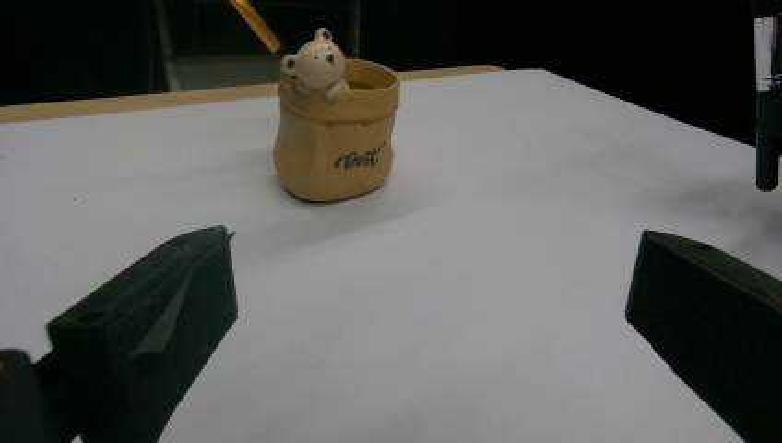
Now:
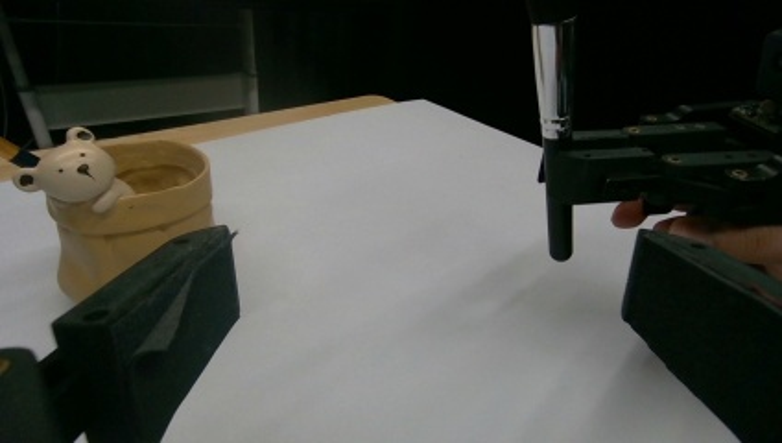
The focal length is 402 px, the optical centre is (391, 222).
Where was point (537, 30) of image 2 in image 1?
moved
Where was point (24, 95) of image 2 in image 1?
[168, 64]
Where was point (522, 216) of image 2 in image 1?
[656, 171]
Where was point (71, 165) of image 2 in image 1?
[322, 54]
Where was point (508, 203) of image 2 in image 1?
[639, 160]
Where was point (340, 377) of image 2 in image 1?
[501, 265]
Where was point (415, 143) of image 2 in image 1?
[539, 103]
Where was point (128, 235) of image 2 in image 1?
[342, 124]
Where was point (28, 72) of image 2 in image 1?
[172, 45]
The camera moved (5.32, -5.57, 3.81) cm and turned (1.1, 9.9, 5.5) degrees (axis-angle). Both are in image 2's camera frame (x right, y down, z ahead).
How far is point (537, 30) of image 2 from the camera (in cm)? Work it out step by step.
Same point in image 1: it moved, so can't triangulate
Depth by eye ≈ 14.5 cm
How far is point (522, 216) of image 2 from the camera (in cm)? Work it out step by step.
Same point in image 1: (656, 171)
Lens distortion: small
Without the rotation = (656, 171) rotated by (-1.1, -9.9, -5.5) degrees = (560, 163)
Shift in y = 163 - 216 = -53 px
Pixels from centre = 163 - 222 = -59 px
Depth = (focal length * move down - pixels from centre * move ahead) / shift = (402 * (-5.57) - (-59) * 3.81) / (-53) = (-2239.14 - (-224.79)) / (-53) = -2014.35 / (-53) = 38.0 cm
